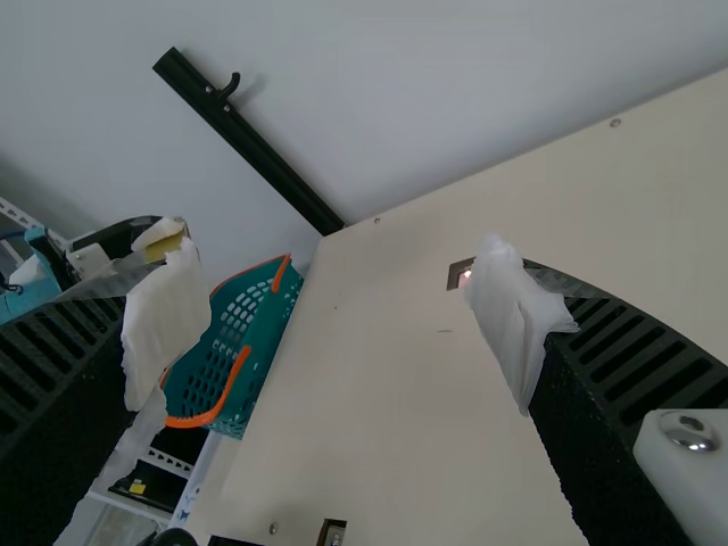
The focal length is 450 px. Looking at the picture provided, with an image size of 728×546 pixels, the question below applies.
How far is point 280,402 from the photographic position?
2.424 feet

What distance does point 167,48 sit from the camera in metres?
0.787

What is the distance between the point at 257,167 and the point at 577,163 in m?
0.579

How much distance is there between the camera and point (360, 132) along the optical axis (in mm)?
827

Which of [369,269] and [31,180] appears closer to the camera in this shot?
[369,269]

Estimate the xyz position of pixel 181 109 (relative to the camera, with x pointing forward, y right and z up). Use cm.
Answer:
(88.4, -36.6, 32.4)

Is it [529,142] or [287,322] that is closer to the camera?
[529,142]

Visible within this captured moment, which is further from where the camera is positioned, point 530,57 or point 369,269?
point 369,269

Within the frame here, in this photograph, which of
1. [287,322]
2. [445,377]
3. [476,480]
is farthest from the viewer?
[287,322]

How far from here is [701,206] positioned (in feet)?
1.554

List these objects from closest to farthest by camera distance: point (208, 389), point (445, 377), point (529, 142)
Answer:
1. point (445, 377)
2. point (529, 142)
3. point (208, 389)

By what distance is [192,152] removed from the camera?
96.6 centimetres

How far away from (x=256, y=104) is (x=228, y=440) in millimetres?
701

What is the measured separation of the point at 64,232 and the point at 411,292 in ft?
3.967

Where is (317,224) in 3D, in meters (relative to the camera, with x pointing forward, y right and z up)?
(0.985, -0.103, 0.105)

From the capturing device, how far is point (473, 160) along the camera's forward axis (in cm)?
80.9

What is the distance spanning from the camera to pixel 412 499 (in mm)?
483

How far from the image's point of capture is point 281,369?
79.4 centimetres

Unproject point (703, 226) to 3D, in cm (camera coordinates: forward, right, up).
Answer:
(45.9, 35.2, 4.7)

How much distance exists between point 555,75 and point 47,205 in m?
1.345

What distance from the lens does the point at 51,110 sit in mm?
971

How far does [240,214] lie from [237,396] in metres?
0.476

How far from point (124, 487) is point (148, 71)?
1.281 meters
